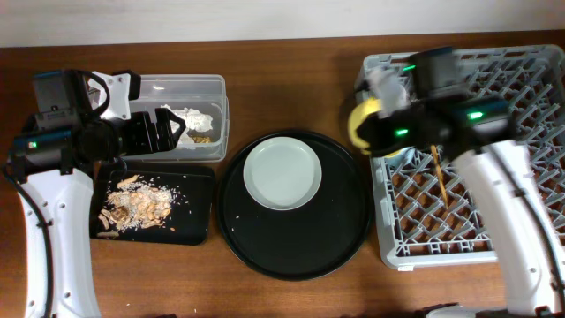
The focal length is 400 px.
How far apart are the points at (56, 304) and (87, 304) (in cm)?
3.0
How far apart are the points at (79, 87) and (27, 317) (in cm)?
28.5
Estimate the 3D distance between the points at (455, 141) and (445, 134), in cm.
1.5
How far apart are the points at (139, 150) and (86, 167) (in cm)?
14.7
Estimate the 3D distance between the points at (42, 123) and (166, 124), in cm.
16.7
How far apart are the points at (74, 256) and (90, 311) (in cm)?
5.8
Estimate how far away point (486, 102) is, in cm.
46.2
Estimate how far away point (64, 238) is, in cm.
41.6
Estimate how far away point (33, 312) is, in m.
0.389
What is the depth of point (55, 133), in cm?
45.5
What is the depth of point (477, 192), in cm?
45.9
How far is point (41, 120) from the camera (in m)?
0.500
